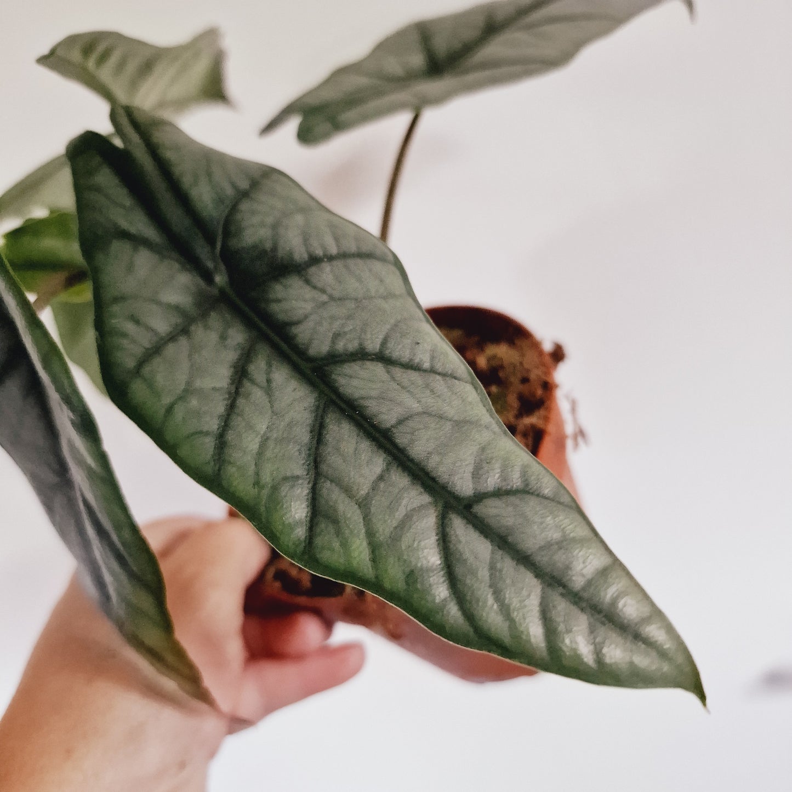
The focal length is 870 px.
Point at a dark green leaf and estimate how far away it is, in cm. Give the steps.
Location: (340, 409)
Opposite edges: (69, 152), (701, 694)
Apparent span = √((701 - 69)² + (694 - 152)²) = 833 px
Actual span ≈ 15.0 cm
Depth = focal length · actual span / apparent span = 870 · 15.0 / 833 = 15.7 cm
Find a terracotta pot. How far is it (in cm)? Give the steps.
Location: (375, 610)
Opposite edges: (366, 626), (537, 341)
Apparent span = √((537 - 366)² + (626 - 341)²) = 332 px
Actual span ≈ 9.2 cm
Depth = focal length · actual span / apparent span = 870 · 9.2 / 332 = 24.1 cm
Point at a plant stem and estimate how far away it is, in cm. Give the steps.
Location: (397, 176)
Opposite edges: (381, 238), (416, 112)
Apparent span = √((416 - 381)² + (238 - 112)²) = 131 px
Actual span ≈ 3.7 cm
Depth = focal length · actual span / apparent span = 870 · 3.7 / 131 = 24.6 cm
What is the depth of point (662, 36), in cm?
29.8
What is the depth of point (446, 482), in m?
0.152
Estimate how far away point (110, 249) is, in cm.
16.6
